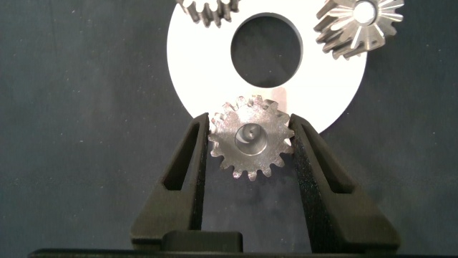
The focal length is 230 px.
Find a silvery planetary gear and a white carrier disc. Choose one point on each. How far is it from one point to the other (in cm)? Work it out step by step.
Silvery planetary gear: at (250, 140), depth ≈ 11.5 cm
White carrier disc: at (330, 85), depth ≈ 16.5 cm
Offset across the image ≈ 7.2 cm
Depth offset = 16.5 - 11.5 = 5.0 cm
Distance = √(offset across the image² + depth offset²) = √(7.2² + 5.0²) = 8.8 cm
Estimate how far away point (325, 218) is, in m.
0.07
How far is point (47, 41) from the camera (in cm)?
16.9
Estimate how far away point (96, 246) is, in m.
0.19
